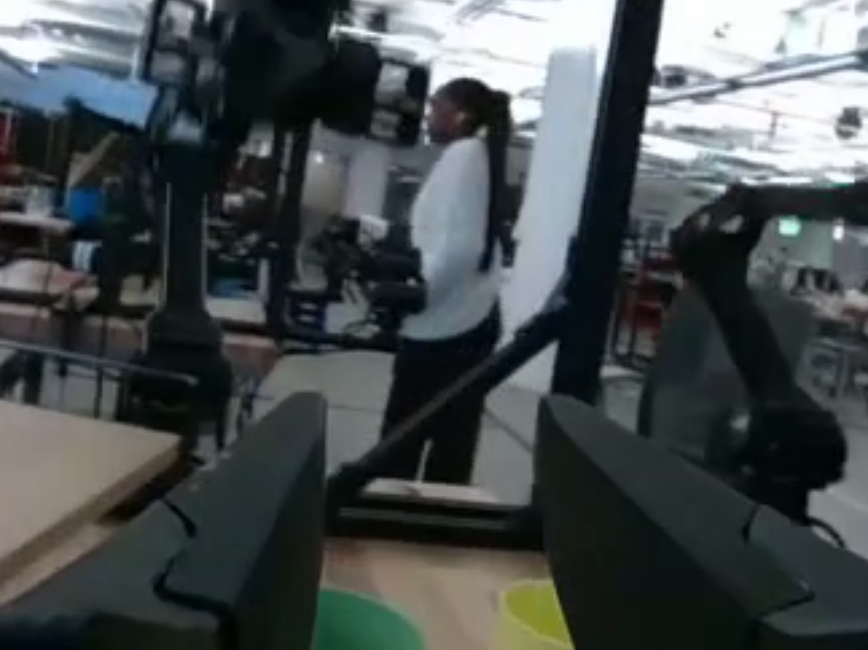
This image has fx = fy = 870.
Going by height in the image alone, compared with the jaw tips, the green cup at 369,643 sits lower.
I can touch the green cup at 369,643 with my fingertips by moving 0 inches to the left, 8 inches down and 8 inches forward.
